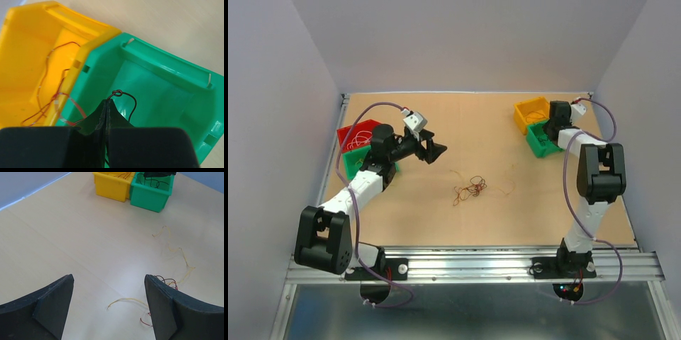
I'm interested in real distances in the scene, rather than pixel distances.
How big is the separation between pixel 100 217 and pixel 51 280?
0.780ft

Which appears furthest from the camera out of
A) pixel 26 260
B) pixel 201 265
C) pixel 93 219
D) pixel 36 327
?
pixel 93 219

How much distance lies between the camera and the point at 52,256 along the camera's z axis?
385mm

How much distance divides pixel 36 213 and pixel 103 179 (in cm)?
22.1

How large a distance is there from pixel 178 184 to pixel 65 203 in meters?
0.44

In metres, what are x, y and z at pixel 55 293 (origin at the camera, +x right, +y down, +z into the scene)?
(-0.039, 0.026, 0.107)

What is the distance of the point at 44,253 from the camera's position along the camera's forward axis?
38.9cm

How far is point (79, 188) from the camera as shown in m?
0.54

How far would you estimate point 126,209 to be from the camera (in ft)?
1.66

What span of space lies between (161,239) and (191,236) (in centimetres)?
9.9

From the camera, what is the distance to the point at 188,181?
63.8cm

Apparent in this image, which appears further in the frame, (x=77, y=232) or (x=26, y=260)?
(x=77, y=232)

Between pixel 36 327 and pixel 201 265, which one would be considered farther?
pixel 201 265

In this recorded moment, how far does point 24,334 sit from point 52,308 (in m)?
0.03

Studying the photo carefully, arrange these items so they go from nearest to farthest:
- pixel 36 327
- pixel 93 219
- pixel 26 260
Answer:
pixel 36 327 → pixel 26 260 → pixel 93 219

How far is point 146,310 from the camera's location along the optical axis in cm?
33.4

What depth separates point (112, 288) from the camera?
35.5 cm

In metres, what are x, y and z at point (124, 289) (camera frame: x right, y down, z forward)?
(0.028, 0.078, 0.355)

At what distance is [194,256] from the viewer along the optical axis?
0.43m

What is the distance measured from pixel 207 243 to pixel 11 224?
0.57 metres

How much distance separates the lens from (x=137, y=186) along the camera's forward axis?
45.2 centimetres

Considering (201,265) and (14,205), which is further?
(14,205)

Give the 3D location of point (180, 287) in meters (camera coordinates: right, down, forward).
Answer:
(0.168, 0.076, 0.372)
